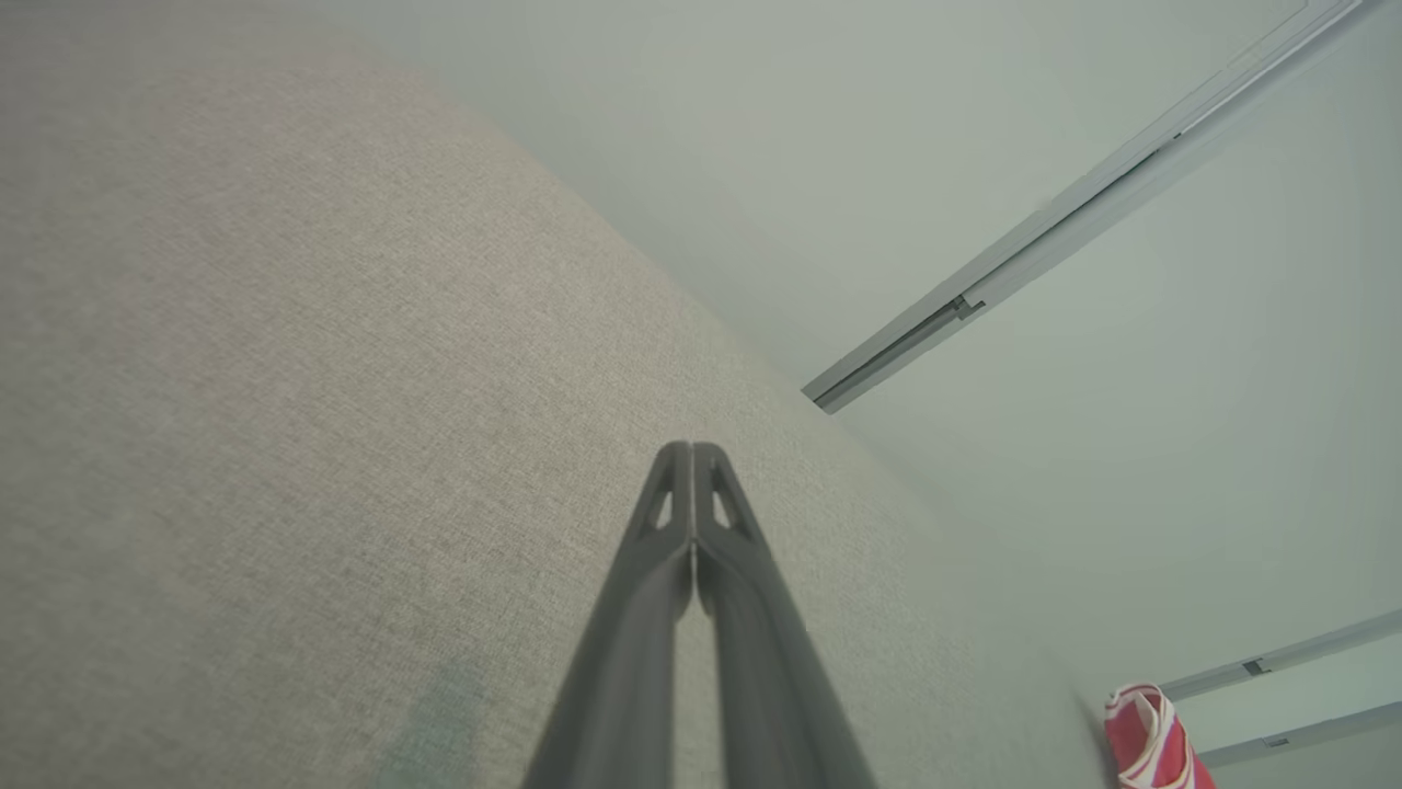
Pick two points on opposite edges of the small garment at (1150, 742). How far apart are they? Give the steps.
Actual size ≈ 5.7 cm
Edges: (1113, 753), (1186, 733)
Size in pixels = √((1186 − 1113)² + (753 − 733)²) = 76 px
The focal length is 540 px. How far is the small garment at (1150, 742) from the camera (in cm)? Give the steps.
Distance from the camera = focal length × actual size / size in pixels = 540 × 5.7 / 76 = 40.5 cm
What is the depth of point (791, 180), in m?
0.605
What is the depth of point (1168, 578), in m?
0.890
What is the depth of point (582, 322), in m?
0.284
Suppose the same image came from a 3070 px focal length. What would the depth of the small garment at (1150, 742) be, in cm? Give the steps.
Distance from the camera = focal length × actual size / size in pixels = 3070 × 5.7 / 76 = 230.2 cm
